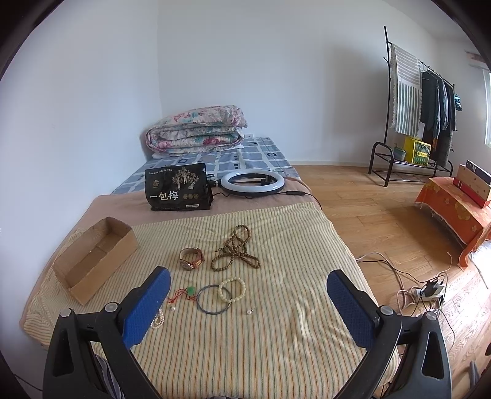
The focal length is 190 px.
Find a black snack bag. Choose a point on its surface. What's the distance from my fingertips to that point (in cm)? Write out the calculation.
Where the fingertips would meet: pixel (248, 265), depth ≈ 12.9 cm
Black snack bag: pixel (179, 191), depth ≈ 60.4 cm
Ahead = object depth − fingertip depth = 60.4 − 12.9 = 47.5 cm
Right of the fingertips ≈ -22.9 cm
Down from the fingertips ≈ -11.0 cm
Straight-line distance = √(ahead² + right² + down²) = √(47.5² + (-22.9)² + (-11.0)²) = 53.9 cm
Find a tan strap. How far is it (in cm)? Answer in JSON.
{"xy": [192, 258], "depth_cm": 43.3}
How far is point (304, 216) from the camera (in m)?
0.552
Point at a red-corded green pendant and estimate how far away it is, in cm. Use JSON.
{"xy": [186, 293], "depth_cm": 35.3}
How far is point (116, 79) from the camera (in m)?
0.729
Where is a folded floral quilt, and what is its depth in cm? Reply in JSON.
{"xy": [196, 129], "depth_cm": 121.4}
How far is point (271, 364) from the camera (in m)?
0.227
